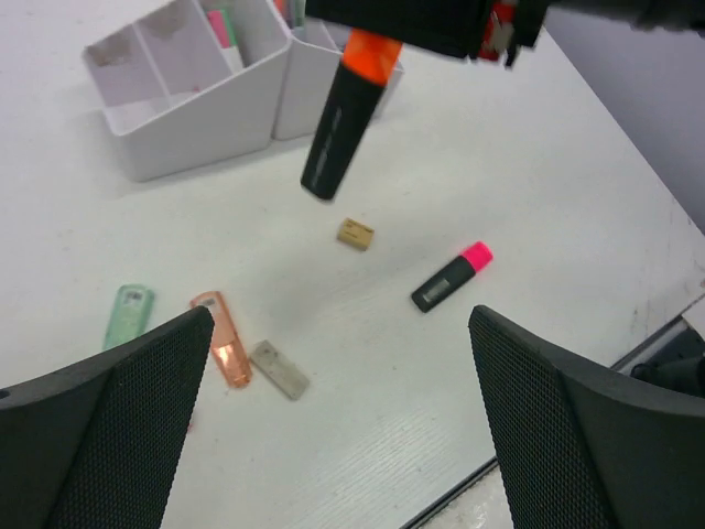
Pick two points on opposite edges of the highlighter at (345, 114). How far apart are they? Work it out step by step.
Real size ~ 2.2 cm
Edge pixels: (325, 107), (367, 123)
Apparent size = sqrt((367 - 325)**2 + (123 - 107)**2) = 45 px
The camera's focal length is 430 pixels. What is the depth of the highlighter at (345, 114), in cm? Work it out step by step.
Distance from the camera = focal length * real size / apparent size = 430 * 2.2 / 45 = 21.0 cm
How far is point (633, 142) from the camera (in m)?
0.67
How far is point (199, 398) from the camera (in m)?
0.35
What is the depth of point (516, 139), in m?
0.57
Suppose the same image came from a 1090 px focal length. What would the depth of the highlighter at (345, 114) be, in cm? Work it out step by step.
Distance from the camera = focal length * real size / apparent size = 1090 * 2.2 / 45 = 53.3 cm
